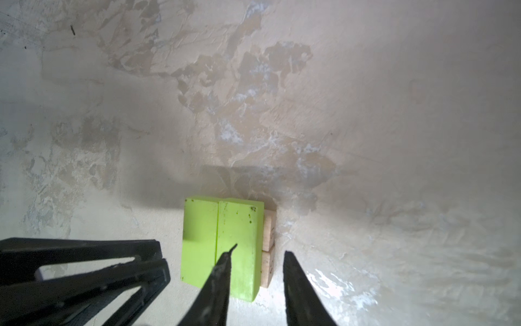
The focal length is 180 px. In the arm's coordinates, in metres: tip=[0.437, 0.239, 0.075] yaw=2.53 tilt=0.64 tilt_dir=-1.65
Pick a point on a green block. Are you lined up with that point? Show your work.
Green block: pixel (201, 207)
Going straight down, the gripper lands at: (279, 233)
Error right in the picture ≈ -0.050 m
Error up in the picture ≈ 0.021 m
Picture right, in the arm's axes = (cos(yaw), sin(yaw)) = (cos(2.53), sin(2.53)) = (-0.819, 0.574)
Picture up, in the arm's axes = (-sin(yaw), cos(yaw)) = (-0.574, -0.819)
Move = error right × picture right + error up × picture up = -0.050 × (-0.819, 0.574) + 0.021 × (-0.574, -0.819) = (0.029, -0.046) m
Target = tip + move = (0.437, 0.239) + (0.029, -0.046) = (0.466, 0.193) m
Distance to move = √(0.029² + (-0.046)²) = 0.054 m
Lined up (within 0.02 m)? 0.054 ≥ 0.02, so no
